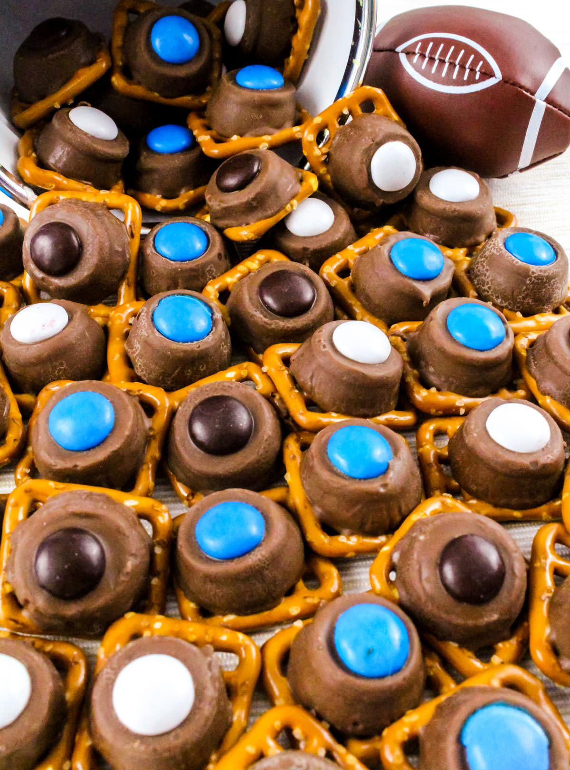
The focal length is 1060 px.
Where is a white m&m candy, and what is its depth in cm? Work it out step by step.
Pixel: (153, 695)
Edge pixels: (121, 722), (185, 666)
Size in pixels = √((185 - 121)² + (722 - 666)²) = 85 px
Actual size ≈ 1.3 cm
Depth = focal length · actual size / size in pixels = 1060 · 1.3 / 85 = 16.2 cm
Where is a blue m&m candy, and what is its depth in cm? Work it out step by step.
Pixel: (371, 640)
Edge pixels: (340, 614), (403, 667)
Size in pixels = √((403 - 340)² + (667 - 614)²) = 82 px
Actual size ≈ 1.4 cm
Depth = focal length · actual size / size in pixels = 1060 · 1.4 / 82 = 18.1 cm
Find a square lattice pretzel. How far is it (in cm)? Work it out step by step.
Pixel: (441, 646)
Edge pixels: (399, 527), (490, 664)
Size in pixels = √((490 - 399)² + (664 - 527)²) = 164 px
Actual size ≈ 2.9 cm
Depth = focal length · actual size / size in pixels = 1060 · 2.9 / 164 = 18.7 cm
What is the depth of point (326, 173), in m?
0.25
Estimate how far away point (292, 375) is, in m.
0.22
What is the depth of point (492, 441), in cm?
20.0
